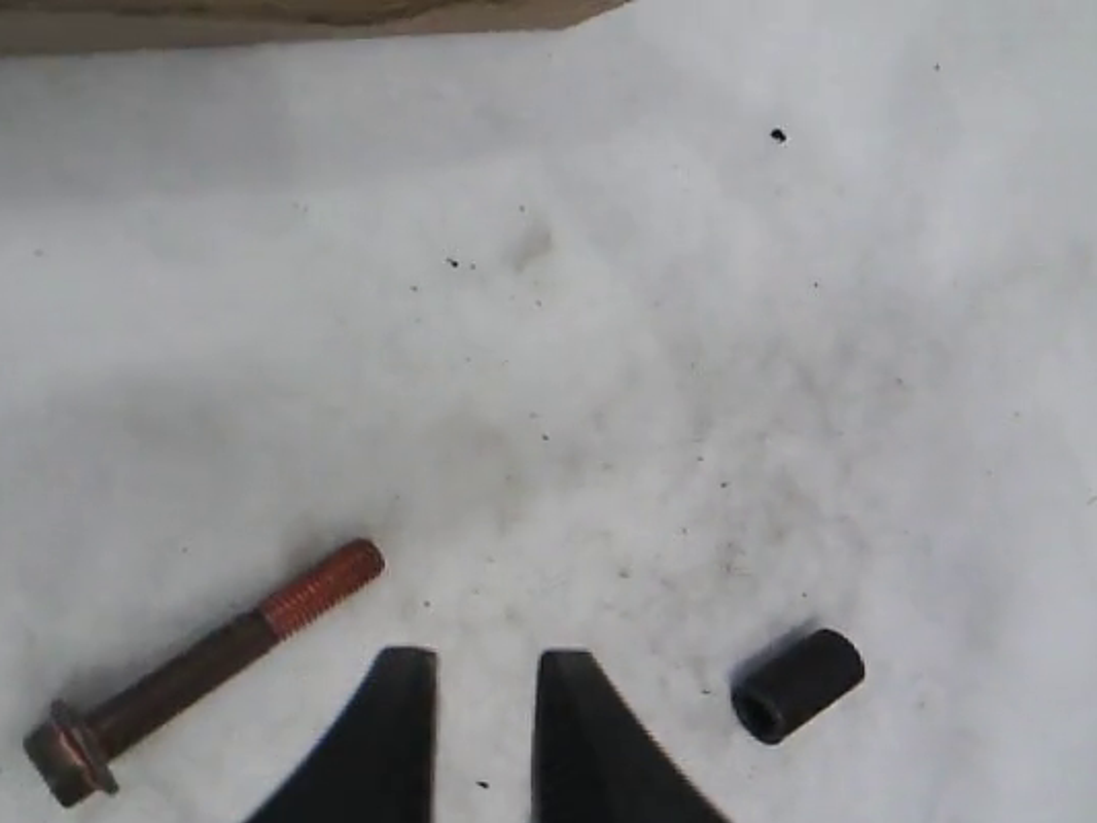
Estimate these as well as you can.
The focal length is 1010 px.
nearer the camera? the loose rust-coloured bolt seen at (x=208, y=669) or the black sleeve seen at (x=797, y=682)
The loose rust-coloured bolt.

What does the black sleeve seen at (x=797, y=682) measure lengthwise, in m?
About 0.038 m.

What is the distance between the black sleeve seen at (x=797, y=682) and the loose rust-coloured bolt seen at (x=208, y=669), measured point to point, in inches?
About 6.2 in.

